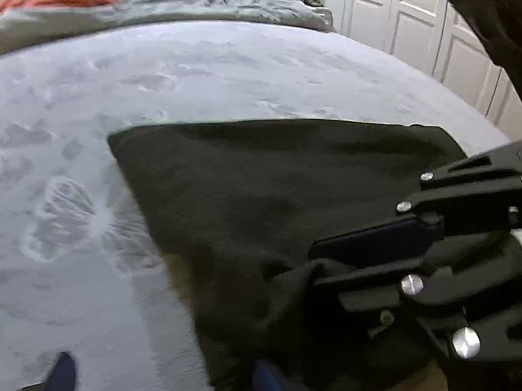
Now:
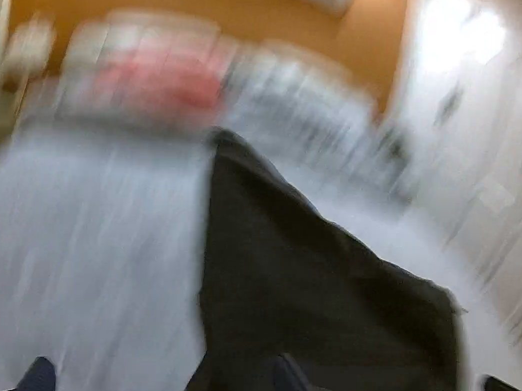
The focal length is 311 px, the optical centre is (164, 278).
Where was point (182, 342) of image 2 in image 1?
[118, 98]
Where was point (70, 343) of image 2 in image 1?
[2, 136]
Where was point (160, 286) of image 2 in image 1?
[87, 81]
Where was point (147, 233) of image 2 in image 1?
[66, 67]
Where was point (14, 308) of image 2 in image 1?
out of view
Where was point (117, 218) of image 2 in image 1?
[36, 72]
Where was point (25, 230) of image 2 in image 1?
out of view
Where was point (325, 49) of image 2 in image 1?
out of view
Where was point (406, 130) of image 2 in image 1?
out of view
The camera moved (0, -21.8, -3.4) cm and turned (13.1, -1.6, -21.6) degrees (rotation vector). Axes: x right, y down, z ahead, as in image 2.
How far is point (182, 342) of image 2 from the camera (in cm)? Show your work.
In image 1: (118, 98)
Lens distortion: too large to triangulate
Estimated depth ≈ 38.6 cm
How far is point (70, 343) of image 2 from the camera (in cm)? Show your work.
In image 1: (2, 136)
Lens distortion: too large to triangulate
Estimated depth ≈ 35.1 cm
